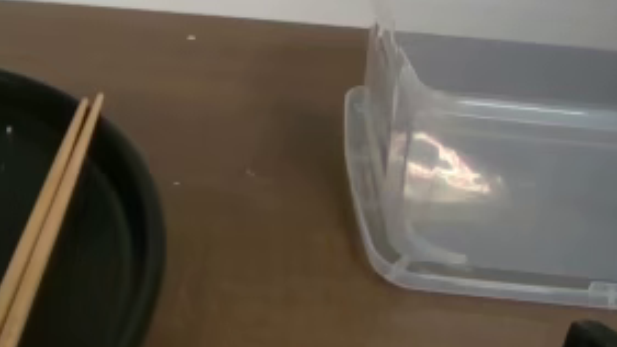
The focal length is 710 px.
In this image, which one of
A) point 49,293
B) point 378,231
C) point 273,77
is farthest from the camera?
point 273,77

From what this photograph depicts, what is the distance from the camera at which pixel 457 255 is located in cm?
36.2

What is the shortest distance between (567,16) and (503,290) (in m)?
0.200

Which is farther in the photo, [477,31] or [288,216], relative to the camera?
[477,31]

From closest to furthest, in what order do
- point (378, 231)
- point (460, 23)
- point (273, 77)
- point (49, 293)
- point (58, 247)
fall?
point (49, 293)
point (58, 247)
point (378, 231)
point (460, 23)
point (273, 77)

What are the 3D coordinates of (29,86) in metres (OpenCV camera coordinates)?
(-0.177, -0.054, 0.432)

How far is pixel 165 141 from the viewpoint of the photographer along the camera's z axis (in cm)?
44.4

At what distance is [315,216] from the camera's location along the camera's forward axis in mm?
403

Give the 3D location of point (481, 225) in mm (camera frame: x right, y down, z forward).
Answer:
(79, 23, 351)

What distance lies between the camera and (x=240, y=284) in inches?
13.85

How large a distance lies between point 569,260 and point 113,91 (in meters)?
0.304

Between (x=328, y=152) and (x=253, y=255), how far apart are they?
0.367 ft

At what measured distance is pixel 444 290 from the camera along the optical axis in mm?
365

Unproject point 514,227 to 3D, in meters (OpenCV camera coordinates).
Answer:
(0.094, 0.024, 0.352)

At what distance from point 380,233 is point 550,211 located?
0.265 ft

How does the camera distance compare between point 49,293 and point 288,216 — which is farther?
point 288,216

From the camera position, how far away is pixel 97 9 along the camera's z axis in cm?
59.9

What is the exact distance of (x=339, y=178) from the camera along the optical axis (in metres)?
0.434

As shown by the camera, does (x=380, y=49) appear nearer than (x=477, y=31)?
Yes

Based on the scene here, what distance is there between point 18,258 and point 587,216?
261 mm

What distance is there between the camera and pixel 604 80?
499 millimetres

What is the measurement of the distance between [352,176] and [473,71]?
0.384 ft

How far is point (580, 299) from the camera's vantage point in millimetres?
370
